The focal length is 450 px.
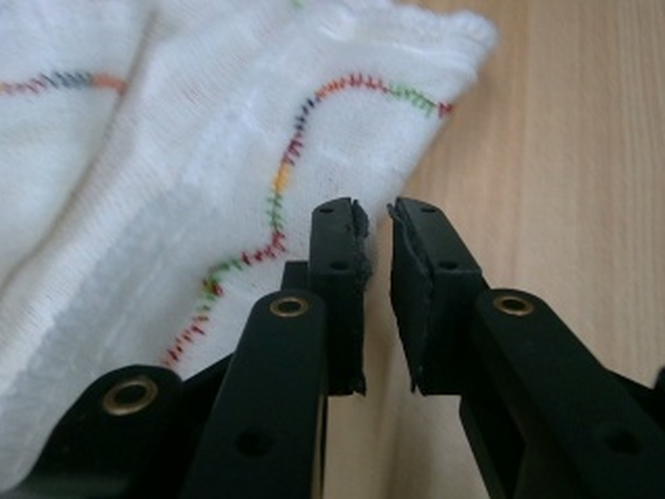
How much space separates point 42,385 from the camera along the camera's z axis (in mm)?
99

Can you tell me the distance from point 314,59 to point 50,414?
0.118 meters

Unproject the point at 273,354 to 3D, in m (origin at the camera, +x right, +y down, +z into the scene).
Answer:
(-0.008, 0.015, 0.065)

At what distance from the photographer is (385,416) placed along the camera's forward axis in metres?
0.113

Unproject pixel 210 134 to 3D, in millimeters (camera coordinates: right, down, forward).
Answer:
(-34, -32, 127)

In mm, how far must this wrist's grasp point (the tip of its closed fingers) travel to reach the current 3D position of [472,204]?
39

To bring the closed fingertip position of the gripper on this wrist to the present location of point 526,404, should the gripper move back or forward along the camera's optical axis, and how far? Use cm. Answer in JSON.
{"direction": "back", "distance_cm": 5.4}

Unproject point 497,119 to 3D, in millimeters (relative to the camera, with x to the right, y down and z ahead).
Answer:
(53, -42, 143)

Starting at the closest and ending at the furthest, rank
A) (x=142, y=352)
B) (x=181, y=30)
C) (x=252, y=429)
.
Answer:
(x=252, y=429) → (x=142, y=352) → (x=181, y=30)

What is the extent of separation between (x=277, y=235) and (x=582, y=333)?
0.085 meters

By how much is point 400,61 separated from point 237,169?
0.063 meters

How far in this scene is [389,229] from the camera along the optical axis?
116 millimetres

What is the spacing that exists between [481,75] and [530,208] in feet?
0.158

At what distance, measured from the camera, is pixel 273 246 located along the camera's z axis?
11.3cm

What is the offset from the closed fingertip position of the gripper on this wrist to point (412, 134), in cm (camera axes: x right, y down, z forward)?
(1.0, -3.4, 1.4)

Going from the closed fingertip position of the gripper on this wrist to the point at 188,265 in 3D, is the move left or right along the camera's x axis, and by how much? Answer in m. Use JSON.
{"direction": "left", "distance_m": 0.048}

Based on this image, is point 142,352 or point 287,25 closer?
point 142,352

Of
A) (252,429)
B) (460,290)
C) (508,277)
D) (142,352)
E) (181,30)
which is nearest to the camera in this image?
(252,429)

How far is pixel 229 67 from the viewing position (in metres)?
0.139

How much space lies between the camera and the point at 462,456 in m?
0.109

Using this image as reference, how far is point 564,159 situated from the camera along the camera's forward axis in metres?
0.137

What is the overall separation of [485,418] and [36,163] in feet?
0.409

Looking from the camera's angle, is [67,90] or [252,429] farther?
[67,90]

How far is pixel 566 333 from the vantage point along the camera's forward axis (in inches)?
2.62

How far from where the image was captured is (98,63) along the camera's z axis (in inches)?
5.37

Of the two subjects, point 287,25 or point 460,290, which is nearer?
point 460,290

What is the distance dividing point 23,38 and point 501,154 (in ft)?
0.495
